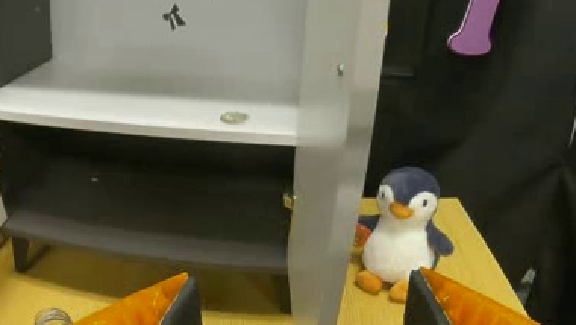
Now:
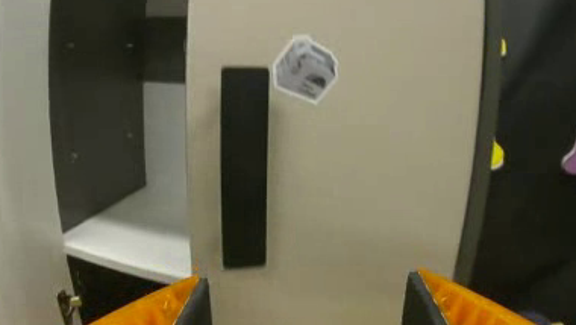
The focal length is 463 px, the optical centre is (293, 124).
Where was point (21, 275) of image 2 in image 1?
out of view
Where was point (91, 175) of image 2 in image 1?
[1, 47]
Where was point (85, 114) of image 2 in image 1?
out of view
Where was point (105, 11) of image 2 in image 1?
out of view
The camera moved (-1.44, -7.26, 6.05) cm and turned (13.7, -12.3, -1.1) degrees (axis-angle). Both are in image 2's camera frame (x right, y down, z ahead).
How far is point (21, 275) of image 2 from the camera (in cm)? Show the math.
Match in image 1: out of view, so can't triangulate
Depth: about 46.0 cm
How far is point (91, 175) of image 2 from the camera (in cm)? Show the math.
Match in image 1: (1, 47)
Lens distortion: too large to triangulate
Depth: about 61.7 cm
